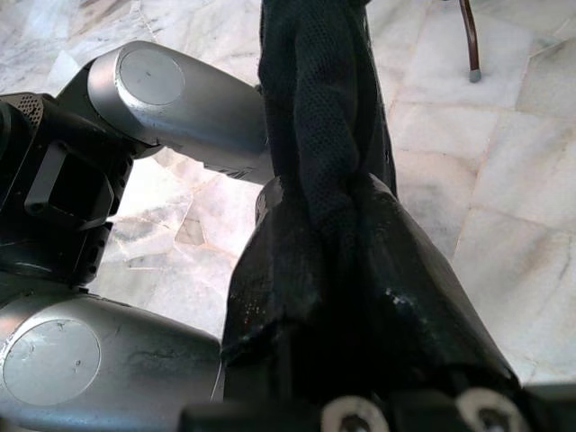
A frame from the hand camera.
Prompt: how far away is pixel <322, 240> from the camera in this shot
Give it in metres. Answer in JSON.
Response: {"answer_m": 0.064}

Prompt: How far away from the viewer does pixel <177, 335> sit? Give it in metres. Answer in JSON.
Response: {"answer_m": 0.262}

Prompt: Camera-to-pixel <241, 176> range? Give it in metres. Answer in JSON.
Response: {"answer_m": 0.375}

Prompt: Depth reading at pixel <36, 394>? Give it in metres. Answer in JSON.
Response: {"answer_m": 0.213}

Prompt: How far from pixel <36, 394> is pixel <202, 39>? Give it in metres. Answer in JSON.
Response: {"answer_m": 1.000}

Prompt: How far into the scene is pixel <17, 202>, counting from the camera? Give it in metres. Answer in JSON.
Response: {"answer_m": 0.226}

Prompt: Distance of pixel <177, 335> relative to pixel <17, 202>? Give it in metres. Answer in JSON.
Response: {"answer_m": 0.134}

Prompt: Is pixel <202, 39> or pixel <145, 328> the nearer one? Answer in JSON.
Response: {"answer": "pixel <145, 328>"}

